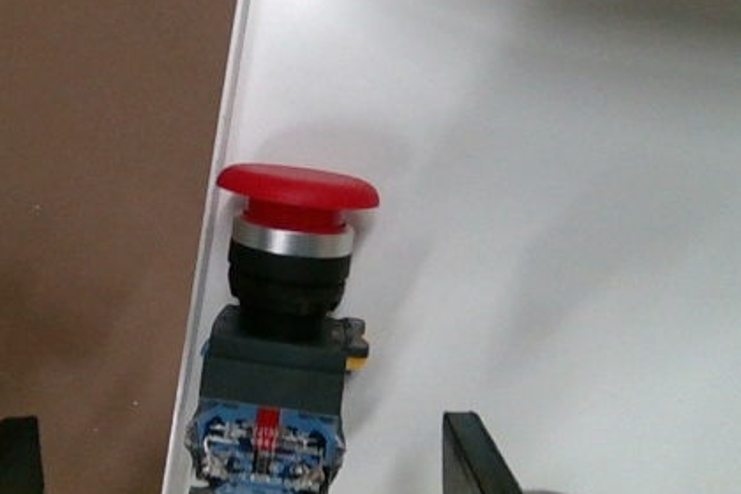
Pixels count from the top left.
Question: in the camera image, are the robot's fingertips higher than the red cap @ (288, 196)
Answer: No.

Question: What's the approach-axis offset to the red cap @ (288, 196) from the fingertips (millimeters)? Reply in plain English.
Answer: The approach-axis offset between the TCP and the red cap @ (288, 196) is 21mm.

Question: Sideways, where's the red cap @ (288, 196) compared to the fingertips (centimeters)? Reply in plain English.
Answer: The side-to-side move that centers the gripper on the red cap @ (288, 196) is 1.2cm to the right.

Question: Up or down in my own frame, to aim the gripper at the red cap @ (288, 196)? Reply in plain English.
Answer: To aim directly at the red cap @ (288, 196), the end effector must shift, in its own frame, up.

